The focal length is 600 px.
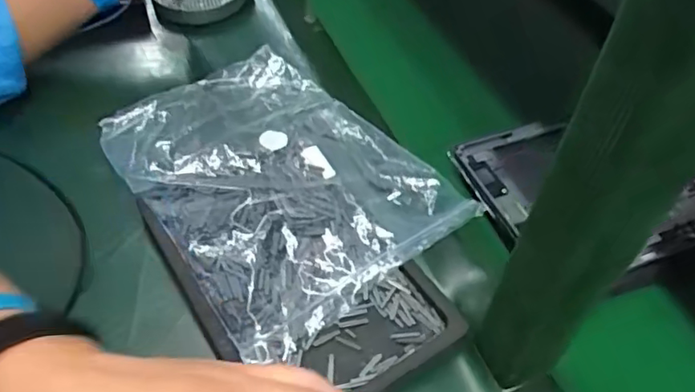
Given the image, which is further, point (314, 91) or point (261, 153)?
point (314, 91)

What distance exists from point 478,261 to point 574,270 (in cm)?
18.6

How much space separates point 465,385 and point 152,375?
8.73 inches

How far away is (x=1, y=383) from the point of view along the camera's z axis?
0.813ft

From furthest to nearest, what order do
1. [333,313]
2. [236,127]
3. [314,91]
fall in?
[314,91] > [236,127] > [333,313]

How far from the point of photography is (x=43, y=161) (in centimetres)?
54.8

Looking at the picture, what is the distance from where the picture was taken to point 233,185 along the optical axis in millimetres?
478

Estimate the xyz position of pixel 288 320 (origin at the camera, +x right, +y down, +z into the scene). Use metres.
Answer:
(-0.042, 0.088, 0.422)

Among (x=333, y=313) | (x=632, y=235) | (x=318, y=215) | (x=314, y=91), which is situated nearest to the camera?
(x=632, y=235)

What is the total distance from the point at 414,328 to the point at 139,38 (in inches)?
18.32

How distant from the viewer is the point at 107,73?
2.119 feet

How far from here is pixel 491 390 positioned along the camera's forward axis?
0.399m

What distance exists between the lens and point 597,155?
26.5cm

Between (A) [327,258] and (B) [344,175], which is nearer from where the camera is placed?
(A) [327,258]

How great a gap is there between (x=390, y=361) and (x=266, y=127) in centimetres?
24.6

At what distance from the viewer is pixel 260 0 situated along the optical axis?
0.698 metres

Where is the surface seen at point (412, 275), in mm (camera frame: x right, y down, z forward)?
(49, 59, 448)

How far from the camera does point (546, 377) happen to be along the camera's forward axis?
41.5cm

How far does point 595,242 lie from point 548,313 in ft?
0.208

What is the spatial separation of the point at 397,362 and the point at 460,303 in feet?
0.240

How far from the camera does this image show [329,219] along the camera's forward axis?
1.577 ft

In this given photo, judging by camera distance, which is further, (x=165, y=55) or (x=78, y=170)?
(x=165, y=55)

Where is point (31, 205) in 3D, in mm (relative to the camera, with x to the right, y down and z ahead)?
(-291, 8, 549)
